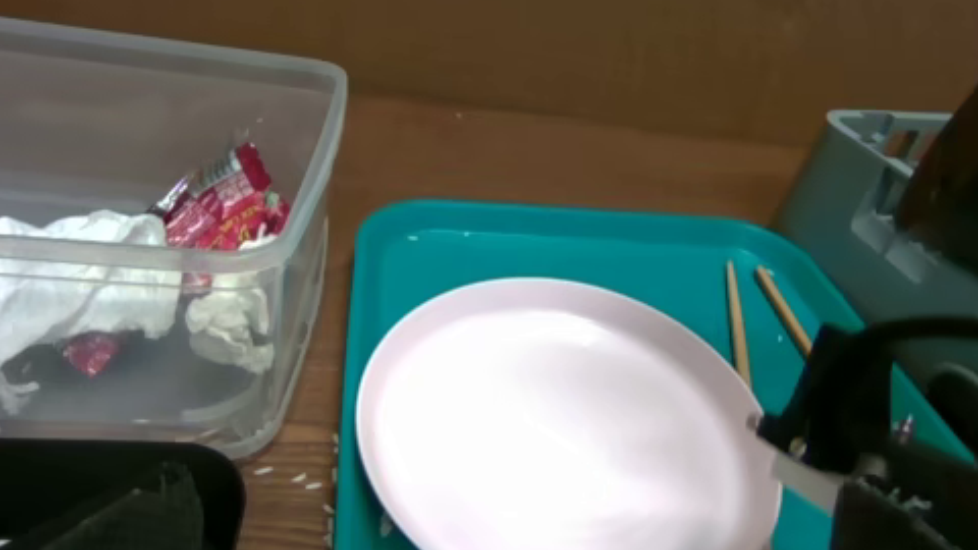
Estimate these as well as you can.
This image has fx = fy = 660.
The remaining forward travel before the fingers are even with the plate @ (x=565, y=457) is 0.158 m.
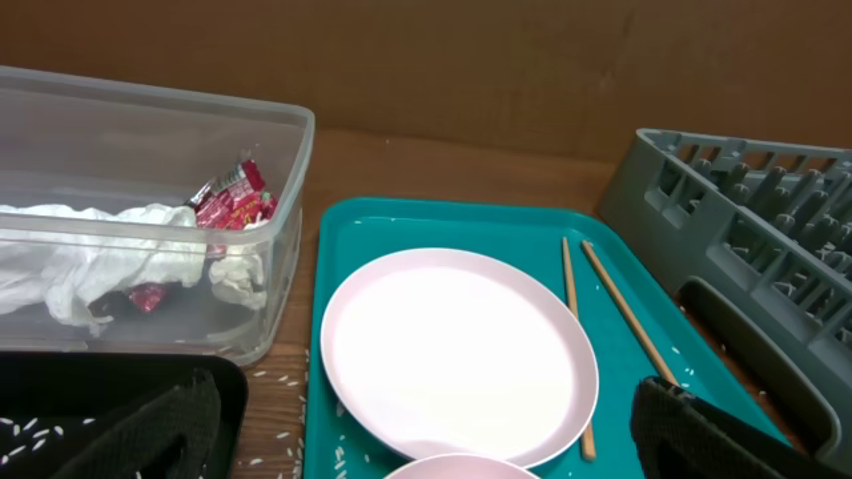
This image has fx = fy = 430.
The remaining forward travel before the fingers are even with the tray @ (x=374, y=226) is 0.308 m.
